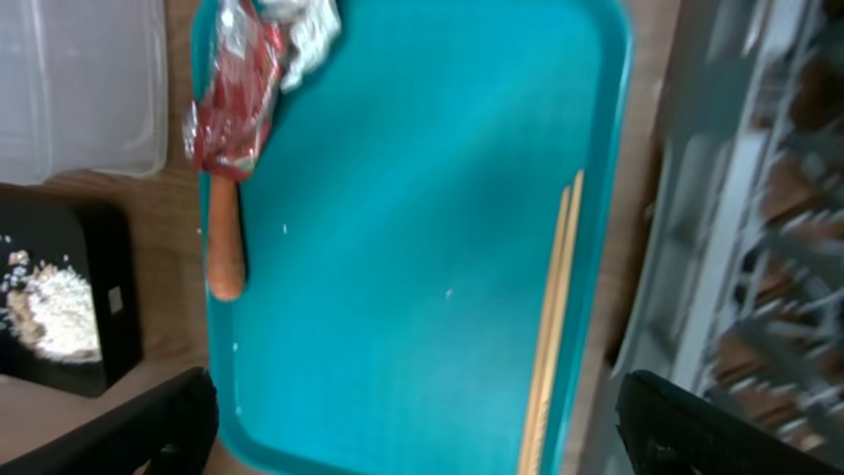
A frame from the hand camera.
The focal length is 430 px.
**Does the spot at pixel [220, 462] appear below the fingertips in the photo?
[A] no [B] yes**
B

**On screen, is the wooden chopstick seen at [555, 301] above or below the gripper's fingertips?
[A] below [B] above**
B

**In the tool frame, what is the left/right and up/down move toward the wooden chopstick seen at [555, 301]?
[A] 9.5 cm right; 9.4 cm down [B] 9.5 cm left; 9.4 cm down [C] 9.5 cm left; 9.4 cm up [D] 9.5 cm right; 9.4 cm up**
A

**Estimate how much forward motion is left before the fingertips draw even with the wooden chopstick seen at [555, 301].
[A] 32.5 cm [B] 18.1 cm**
B

